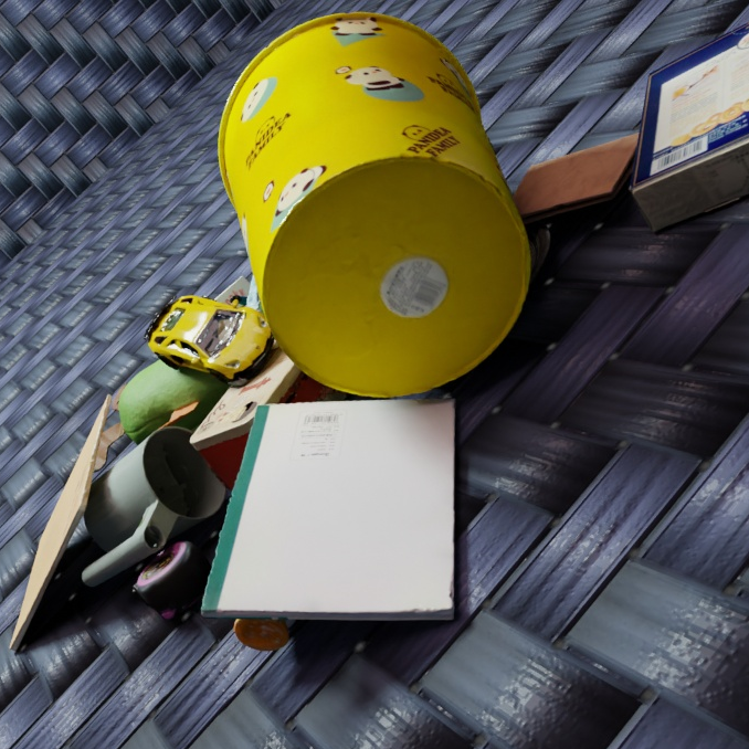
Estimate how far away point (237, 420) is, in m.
0.815
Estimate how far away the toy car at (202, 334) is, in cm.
89.1
